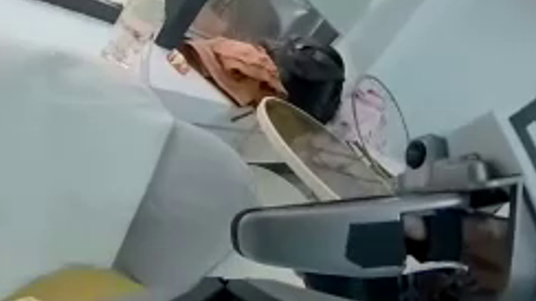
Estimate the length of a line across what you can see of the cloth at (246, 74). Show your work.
Real size ≈ 30.1 cm
Opposite edges: (207, 38), (270, 96)
Apparent size = √((270 - 207)² + (96 - 38)²) = 86 px
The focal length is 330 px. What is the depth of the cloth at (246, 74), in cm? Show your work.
Depth = focal length · real size / apparent size = 330 · 30.1 / 86 = 115.5 cm
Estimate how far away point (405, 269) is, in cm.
13.3
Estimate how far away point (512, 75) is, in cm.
190.4
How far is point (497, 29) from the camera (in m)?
1.963
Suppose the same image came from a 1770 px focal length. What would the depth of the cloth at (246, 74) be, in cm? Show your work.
Depth = focal length · real size / apparent size = 1770 · 30.1 / 86 = 619.5 cm
